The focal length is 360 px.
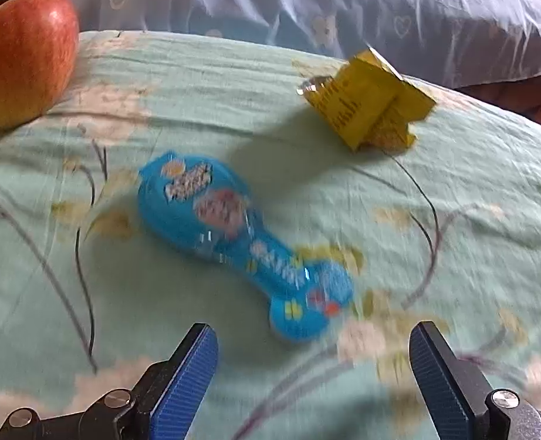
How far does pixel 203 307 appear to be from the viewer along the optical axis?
0.431ft

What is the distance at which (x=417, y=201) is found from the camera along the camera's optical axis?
0.574ft

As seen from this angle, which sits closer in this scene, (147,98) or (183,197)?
(183,197)

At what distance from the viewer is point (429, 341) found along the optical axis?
95mm

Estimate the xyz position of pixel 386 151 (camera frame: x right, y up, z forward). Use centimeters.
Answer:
(6.5, 3.9, 19.6)

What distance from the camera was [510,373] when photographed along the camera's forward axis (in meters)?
0.12

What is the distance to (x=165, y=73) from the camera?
22.4 centimetres

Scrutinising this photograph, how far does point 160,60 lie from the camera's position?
0.767 ft

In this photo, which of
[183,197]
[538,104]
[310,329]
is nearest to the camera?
[310,329]

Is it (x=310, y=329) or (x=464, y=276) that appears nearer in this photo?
(x=310, y=329)

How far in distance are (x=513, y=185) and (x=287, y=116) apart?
0.491 ft

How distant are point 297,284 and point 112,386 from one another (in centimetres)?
7.8

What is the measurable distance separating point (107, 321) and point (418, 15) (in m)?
0.54

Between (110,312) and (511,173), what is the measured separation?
241 millimetres

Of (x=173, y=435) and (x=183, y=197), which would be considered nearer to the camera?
(x=173, y=435)

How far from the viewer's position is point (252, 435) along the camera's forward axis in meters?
0.10

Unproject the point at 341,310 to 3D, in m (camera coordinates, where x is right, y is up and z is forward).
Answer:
(0.027, -0.035, 0.135)

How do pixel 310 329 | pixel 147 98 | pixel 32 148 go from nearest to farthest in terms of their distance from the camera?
pixel 310 329, pixel 32 148, pixel 147 98

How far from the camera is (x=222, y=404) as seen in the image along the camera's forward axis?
0.11 metres

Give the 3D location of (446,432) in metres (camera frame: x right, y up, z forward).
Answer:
(0.044, -0.054, 0.073)

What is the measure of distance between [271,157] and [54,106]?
146mm

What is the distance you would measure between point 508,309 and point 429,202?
0.07 meters

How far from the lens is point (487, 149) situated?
0.21 meters
